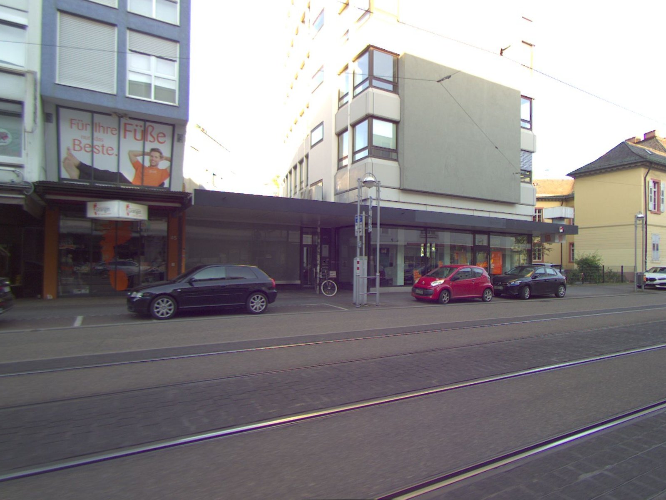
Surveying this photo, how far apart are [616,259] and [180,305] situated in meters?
33.9

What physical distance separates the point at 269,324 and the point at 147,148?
9.82 metres

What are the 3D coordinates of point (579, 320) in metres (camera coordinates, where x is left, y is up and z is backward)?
(-5.79, -1.59, -9.33)

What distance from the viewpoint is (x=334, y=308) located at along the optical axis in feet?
42.6

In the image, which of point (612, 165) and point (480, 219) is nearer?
point (480, 219)

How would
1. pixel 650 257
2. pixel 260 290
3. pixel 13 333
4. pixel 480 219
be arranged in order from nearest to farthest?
1. pixel 13 333
2. pixel 260 290
3. pixel 480 219
4. pixel 650 257

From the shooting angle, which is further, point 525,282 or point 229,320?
point 525,282

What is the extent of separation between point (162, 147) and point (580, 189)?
1321 inches

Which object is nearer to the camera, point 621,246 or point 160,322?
point 160,322

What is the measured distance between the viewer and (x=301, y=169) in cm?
2726

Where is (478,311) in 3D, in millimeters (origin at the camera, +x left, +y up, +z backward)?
(-4288, -1751, -11901)

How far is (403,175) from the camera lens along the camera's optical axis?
1979 cm

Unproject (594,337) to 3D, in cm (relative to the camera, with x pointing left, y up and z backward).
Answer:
(-472, -152, -717)

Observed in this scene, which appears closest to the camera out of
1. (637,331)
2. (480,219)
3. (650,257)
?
(637,331)

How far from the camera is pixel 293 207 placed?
15.3m

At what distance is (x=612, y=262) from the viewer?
32047 mm

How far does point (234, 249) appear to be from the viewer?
61.3 feet

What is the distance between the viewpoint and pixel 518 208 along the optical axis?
2424cm

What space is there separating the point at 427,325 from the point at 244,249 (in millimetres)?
11935

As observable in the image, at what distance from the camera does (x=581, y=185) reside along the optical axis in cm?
3449

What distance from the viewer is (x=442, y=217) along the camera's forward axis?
745 inches

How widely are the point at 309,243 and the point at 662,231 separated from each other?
30.2 meters

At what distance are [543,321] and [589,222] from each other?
3000cm
